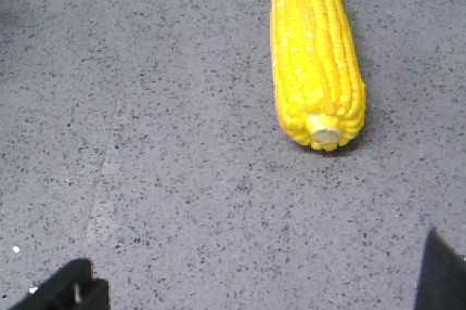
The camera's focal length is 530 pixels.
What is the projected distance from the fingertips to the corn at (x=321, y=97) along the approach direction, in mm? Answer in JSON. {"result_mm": 176}
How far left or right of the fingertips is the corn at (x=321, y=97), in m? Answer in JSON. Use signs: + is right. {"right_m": 0.034}
